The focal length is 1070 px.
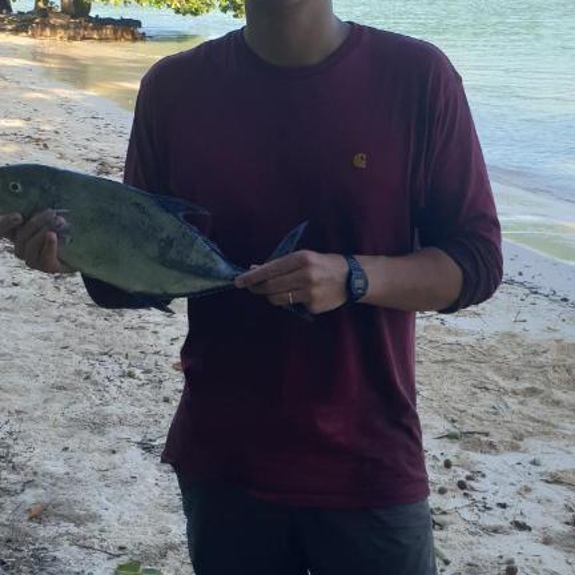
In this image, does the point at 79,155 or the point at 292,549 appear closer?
the point at 292,549

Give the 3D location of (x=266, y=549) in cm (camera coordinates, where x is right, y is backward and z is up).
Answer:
(-4, -205, -51)

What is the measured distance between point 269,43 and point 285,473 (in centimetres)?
80

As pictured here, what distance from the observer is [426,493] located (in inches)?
80.9

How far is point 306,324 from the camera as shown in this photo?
200cm

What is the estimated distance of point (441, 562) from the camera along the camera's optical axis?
159 inches

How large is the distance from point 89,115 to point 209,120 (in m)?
16.1

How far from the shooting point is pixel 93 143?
14.3m

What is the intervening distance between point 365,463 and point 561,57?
37.1 meters

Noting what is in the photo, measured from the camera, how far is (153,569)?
381 cm

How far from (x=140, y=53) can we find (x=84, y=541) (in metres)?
31.7

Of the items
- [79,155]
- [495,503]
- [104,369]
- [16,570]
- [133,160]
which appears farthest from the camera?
[79,155]

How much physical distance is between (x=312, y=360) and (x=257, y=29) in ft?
2.04

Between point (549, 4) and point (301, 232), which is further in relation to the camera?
point (549, 4)

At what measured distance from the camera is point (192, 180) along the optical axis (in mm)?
2078

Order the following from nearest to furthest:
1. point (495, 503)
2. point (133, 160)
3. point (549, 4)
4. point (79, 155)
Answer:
point (133, 160)
point (495, 503)
point (79, 155)
point (549, 4)

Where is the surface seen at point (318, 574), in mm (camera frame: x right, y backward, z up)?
(61, -2033, -554)

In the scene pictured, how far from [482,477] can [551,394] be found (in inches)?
55.3

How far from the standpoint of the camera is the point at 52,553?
3832 mm

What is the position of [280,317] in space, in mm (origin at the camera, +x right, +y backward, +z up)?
(-14, -2022, -57)

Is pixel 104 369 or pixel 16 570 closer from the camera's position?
pixel 16 570

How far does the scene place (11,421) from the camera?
496 cm

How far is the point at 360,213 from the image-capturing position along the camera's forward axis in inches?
78.7
